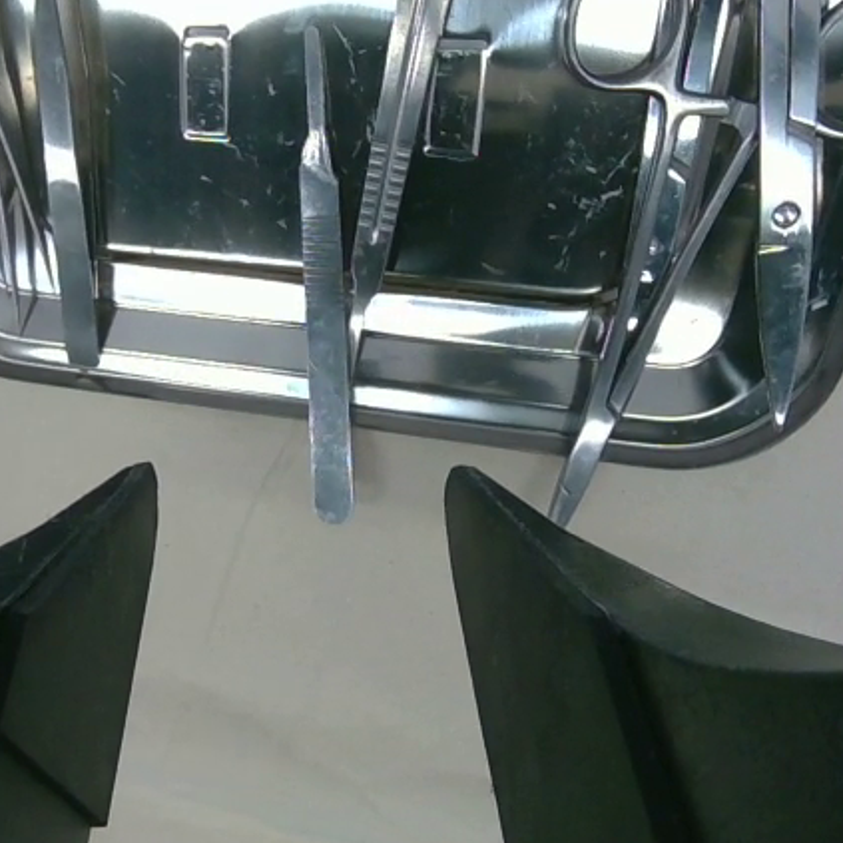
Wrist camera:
Query: what's the side-to-side gap from the fingers to the flat handle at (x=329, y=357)
(Unit: centimetres) Tell me briefly.
Result: From here, 0.7 cm right.
Query: With 4 cm more along my pointing direction, would I still be short of the flat handle?
Result: yes
